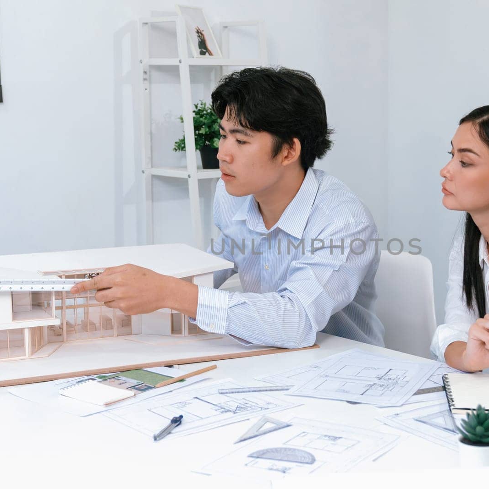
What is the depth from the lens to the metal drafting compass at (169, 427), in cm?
107.6
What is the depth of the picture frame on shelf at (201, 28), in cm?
270.1
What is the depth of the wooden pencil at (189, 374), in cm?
133.5
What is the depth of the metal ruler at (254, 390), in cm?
126.3
